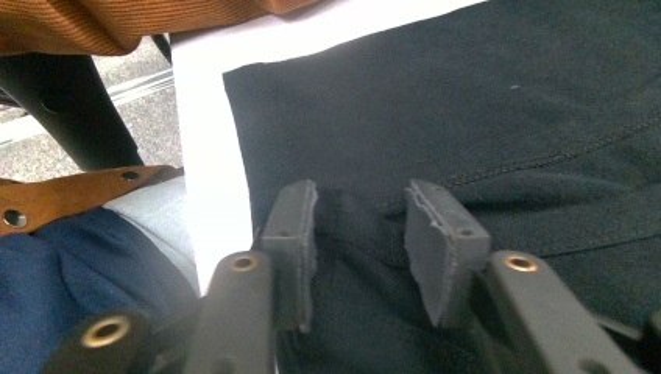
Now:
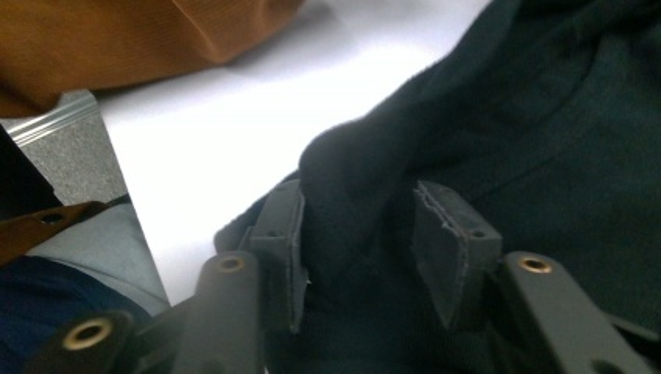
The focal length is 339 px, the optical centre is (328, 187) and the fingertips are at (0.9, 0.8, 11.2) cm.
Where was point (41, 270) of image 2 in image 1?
[111, 224]
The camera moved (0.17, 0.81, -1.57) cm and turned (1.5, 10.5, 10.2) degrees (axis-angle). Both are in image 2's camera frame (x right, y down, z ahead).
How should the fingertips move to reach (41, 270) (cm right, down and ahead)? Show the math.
In image 1: (111, 224)
Lens distortion: small
With the camera's turn undone = (111, 224) rotated by (-1.5, -10.5, -10.2) degrees = (23, 289)
Shift in y = 289 - 270 = 19 px
Pixels from centre = 289 - 187 = 102 px
Depth = (focal length * move down - pixels from centre * move ahead) / shift = (339 * 0.81 - 102 * (-1.57)) / 19 = (274.59 - (-160.14)) / 19 = 434.73 / 19 = 22.9 cm
Right of the camera ≈ -19.6 cm
Down from the camera ≈ 5.7 cm
Offset = (right, down, depth) - fingertips = (-19.6, 5.7, 22.9) - (0.9, 0.8, 11.2) = (-20.5, 4.9, 11.7) cm
Is that point where the fingertips would close? no
